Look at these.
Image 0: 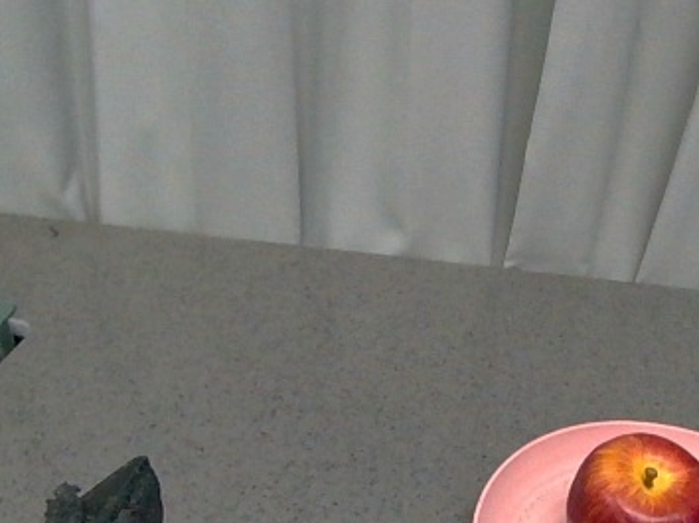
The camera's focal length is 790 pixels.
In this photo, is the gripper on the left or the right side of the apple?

left

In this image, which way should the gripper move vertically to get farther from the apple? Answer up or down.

up

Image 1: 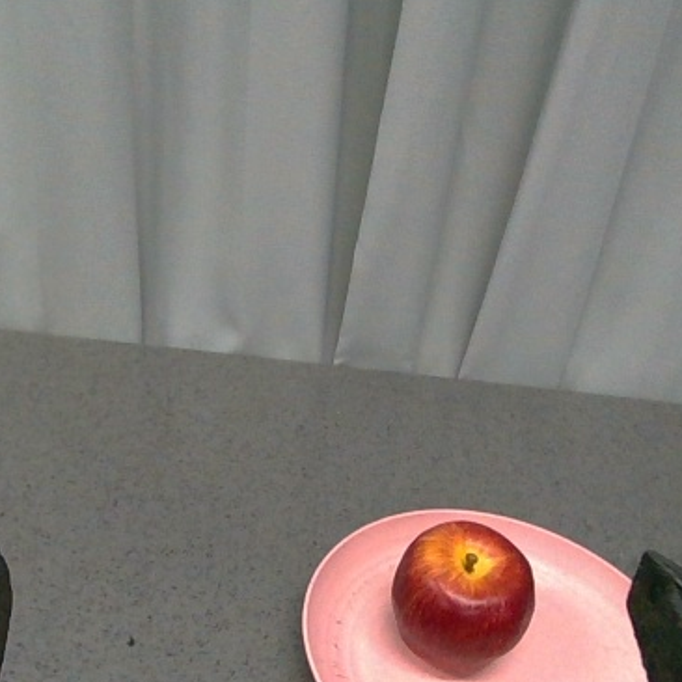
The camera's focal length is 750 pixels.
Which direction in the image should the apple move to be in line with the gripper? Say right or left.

left

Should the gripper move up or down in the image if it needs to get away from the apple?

up

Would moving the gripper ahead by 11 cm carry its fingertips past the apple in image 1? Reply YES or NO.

NO

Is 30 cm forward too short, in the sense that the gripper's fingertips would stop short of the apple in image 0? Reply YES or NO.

NO

